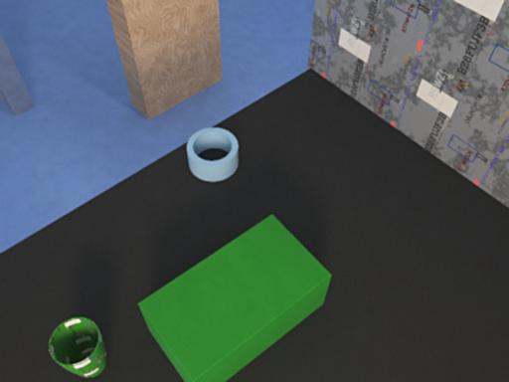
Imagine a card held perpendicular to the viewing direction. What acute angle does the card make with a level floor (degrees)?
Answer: 37 deg
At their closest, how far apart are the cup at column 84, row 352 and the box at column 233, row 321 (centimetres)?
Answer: 6.3 cm
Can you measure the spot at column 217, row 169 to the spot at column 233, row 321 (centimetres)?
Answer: 34.1 cm
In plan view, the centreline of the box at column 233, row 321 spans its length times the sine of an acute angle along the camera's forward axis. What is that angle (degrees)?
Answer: 39 deg
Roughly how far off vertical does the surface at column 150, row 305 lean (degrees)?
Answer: 90 deg
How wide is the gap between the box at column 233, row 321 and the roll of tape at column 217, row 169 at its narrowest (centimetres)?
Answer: 17.6 cm
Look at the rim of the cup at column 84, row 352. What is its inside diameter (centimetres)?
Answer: 6.6 cm
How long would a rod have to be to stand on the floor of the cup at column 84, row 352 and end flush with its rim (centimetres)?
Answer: 9.0 cm
